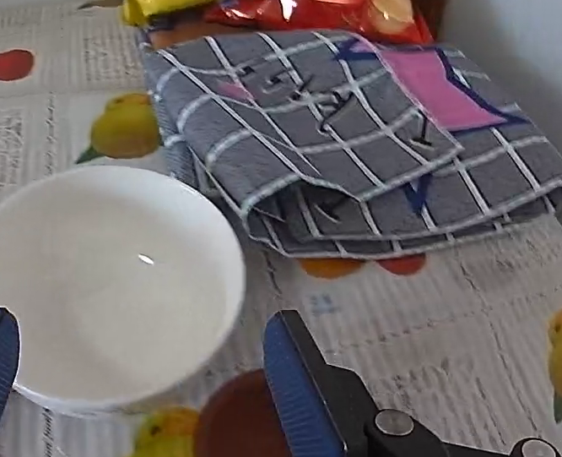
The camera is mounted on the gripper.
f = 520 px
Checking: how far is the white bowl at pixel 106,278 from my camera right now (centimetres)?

Approximately 25.0 cm

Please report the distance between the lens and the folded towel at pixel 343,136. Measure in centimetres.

Approximately 33.6 cm

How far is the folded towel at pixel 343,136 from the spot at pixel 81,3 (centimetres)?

Approximately 33.4 cm

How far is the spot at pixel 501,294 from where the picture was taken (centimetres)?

Approximately 30.6 cm

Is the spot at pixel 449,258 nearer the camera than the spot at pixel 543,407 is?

No

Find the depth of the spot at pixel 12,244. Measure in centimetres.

Approximately 21.9 cm

